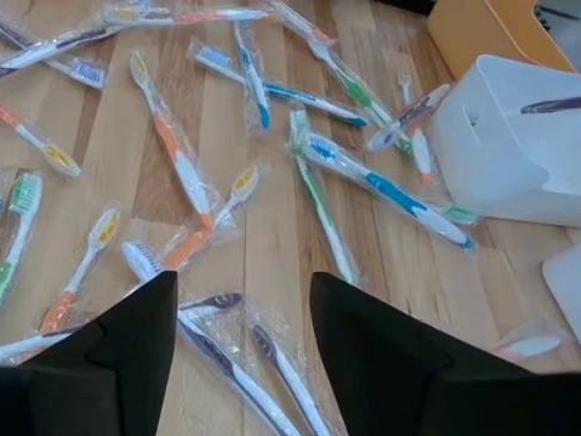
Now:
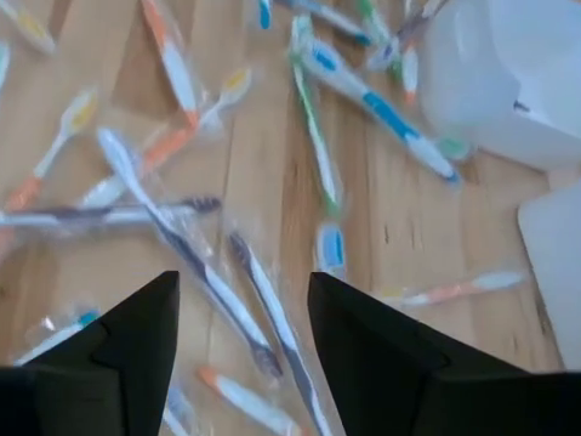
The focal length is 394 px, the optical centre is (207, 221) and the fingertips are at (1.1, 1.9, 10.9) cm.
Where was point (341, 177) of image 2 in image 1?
[354, 256]
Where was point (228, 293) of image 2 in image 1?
[257, 388]
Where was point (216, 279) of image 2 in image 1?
[244, 376]
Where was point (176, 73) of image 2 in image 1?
[189, 180]
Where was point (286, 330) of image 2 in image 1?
[320, 424]
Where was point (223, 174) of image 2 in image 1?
[241, 269]
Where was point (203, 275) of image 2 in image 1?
[230, 371]
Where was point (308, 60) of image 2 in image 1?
[308, 150]
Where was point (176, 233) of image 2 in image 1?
[201, 334]
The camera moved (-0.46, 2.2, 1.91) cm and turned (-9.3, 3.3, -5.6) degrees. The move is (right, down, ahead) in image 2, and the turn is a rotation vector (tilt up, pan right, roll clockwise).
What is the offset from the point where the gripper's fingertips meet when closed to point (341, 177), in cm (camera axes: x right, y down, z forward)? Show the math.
In image 1: (354, 256)
Lens distortion: small
Without the rotation = (354, 256) rotated by (9.3, -3.3, 5.6) degrees = (327, 205)
Shift in y = 205 - 177 = 28 px
Pixels from centre = 205 - 221 = -16 px
Depth = (focal length * move down - pixels from centre * move ahead) / shift = (394 * 2.2 - (-16) * 1.91) / 28 = (866.8 - (-30.56)) / 28 = 897.36 / 28 = 32.0 cm
Right of the camera = (x - centre x) * depth / focal length = (341 - 207) * 32.0 / 394 = 10.9 cm
Down from the camera = (y - centre y) * depth / focal length = (177 - 221) * 32.0 / 394 = -3.6 cm
Offset = (right, down, depth) - fingertips = (10.9, -3.6, 32.0) - (1.1, 1.9, 10.9) = (9.8, -5.5, 21.1) cm
Between the fingers? no
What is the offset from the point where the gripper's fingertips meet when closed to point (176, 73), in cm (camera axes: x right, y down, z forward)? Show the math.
In image 1: (189, 180)
Lens distortion: small
Without the rotation = (189, 180) rotated by (9.3, -3.3, 5.6) degrees = (173, 111)
Shift in y = 111 - 73 = 38 px
Pixels from centre = 111 - 221 = -110 px
Depth = (focal length * move down - pixels from centre * move ahead) / shift = (394 * 2.2 - (-110) * 1.91) / 38 = (866.8 - (-210.1)) / 38 = 1076.9 / 38 = 28.3 cm
Right of the camera = (x - centre x) * depth / focal length = (176 - 207) * 28.3 / 394 = -2.2 cm
Down from the camera = (y - centre y) * depth / focal length = (73 - 221) * 28.3 / 394 = -10.6 cm
Offset = (right, down, depth) - fingertips = (-2.2, -10.6, 28.3) - (1.1, 1.9, 10.9) = (-3.3, -12.5, 17.4) cm
Between the fingers? no
